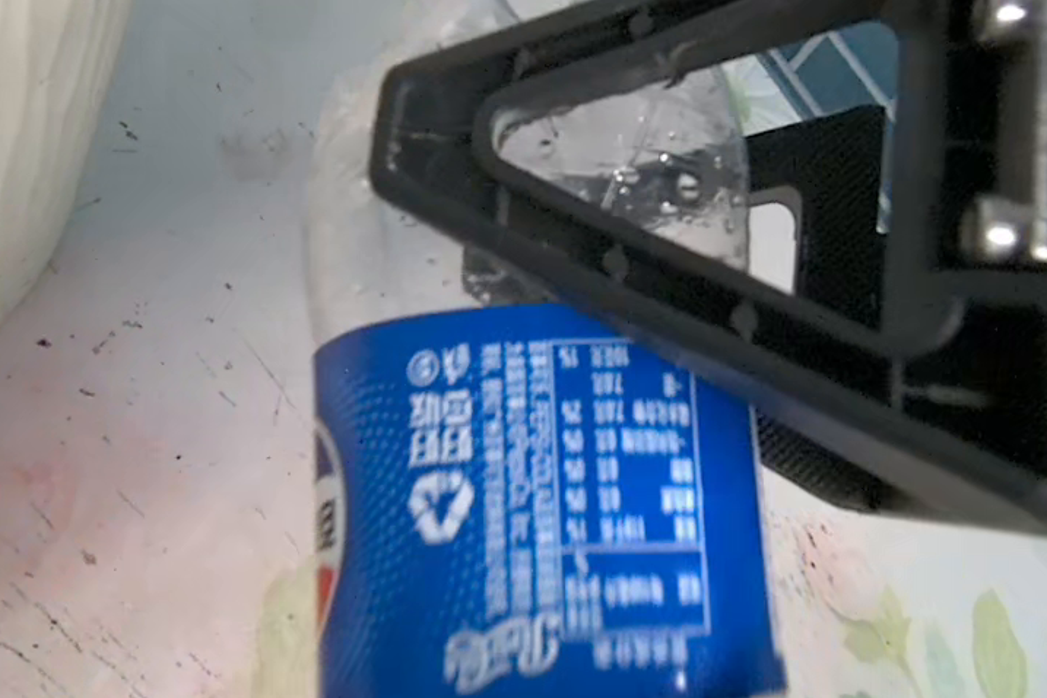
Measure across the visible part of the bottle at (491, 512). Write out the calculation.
Actual size ~ 5.0 cm
Edge pixels: (319, 521), (757, 500)
Apparent size = sqrt((757 - 319)**2 + (521 - 500)**2) = 439 px
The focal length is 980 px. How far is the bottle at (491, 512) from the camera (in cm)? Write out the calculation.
Depth = focal length * actual size / apparent size = 980 * 5.0 / 439 = 11.2 cm
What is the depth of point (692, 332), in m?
0.10
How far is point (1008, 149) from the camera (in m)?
0.10
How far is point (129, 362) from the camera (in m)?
0.32
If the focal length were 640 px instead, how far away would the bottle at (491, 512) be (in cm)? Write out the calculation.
Depth = focal length * actual size / apparent size = 640 * 5.0 / 439 = 7.3 cm
